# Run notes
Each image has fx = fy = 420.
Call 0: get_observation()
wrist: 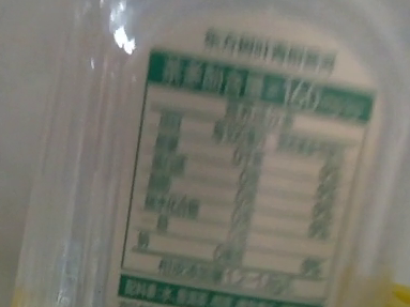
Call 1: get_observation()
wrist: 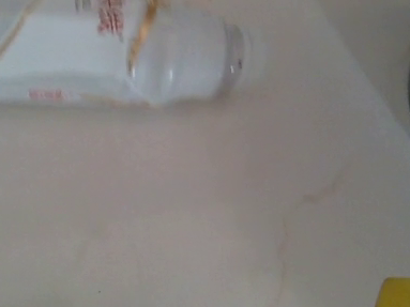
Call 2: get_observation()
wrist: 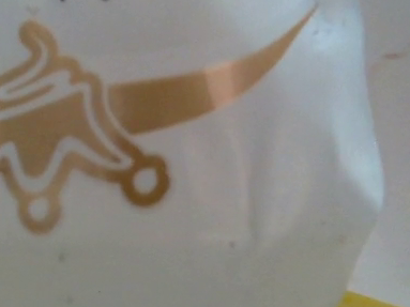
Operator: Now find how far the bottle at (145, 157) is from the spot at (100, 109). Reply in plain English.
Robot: Straight-line distance, the spot at (100, 109) to the bottle at (145, 157): 9 millimetres.
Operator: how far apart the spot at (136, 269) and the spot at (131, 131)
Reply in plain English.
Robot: The Euclidean distance from the spot at (136, 269) to the spot at (131, 131) measures 19 millimetres.
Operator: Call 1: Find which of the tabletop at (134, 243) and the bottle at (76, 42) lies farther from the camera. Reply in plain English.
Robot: Between the tabletop at (134, 243) and the bottle at (76, 42), the object deeper in the scene is the tabletop.
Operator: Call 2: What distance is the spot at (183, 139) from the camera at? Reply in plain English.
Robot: Relative to the camera, the spot at (183, 139) sits at a depth of 59 millimetres.
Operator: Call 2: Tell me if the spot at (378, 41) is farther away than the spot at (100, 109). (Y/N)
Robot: Y.
